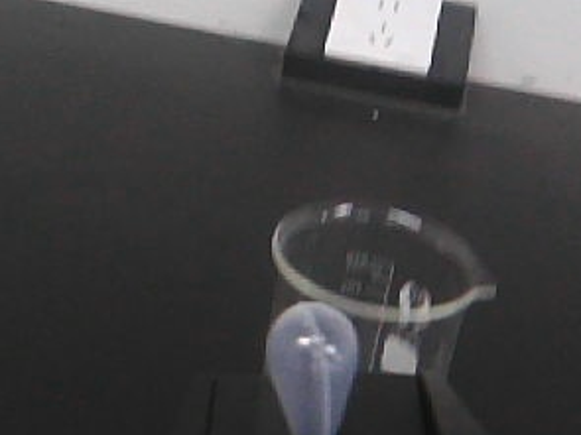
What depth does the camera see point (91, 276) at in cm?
49.5 cm
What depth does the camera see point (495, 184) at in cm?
66.0 cm
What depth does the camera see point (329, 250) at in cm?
38.7 cm
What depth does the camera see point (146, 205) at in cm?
57.0 cm
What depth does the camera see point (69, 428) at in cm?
39.4 cm
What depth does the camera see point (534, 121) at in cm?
78.0 cm
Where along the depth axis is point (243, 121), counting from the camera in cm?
70.0 cm
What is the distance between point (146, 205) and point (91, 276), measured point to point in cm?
8.5 cm
